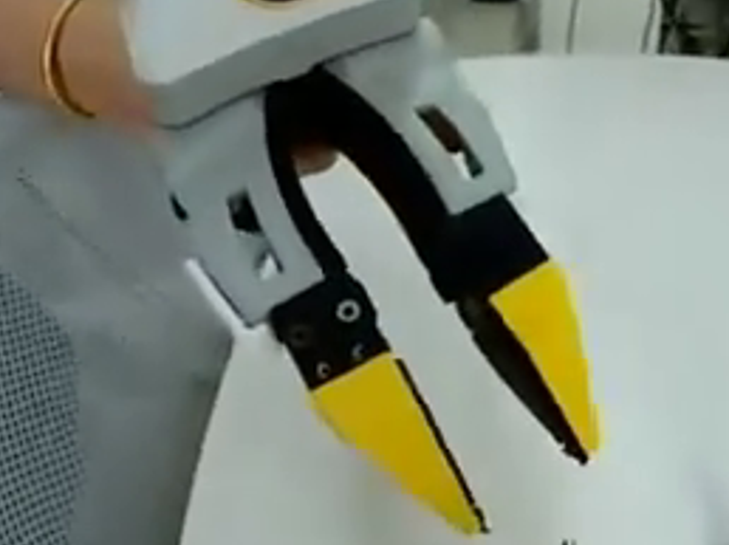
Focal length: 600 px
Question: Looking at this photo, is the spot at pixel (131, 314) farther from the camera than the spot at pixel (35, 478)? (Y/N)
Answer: Y

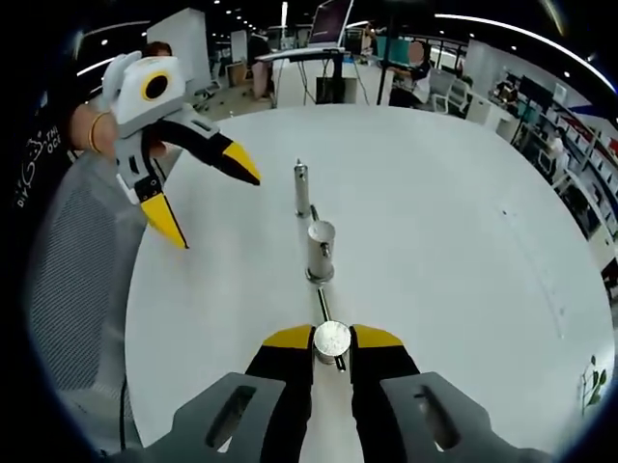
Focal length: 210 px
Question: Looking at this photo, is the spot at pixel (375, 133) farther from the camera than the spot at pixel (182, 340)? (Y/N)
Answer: Y

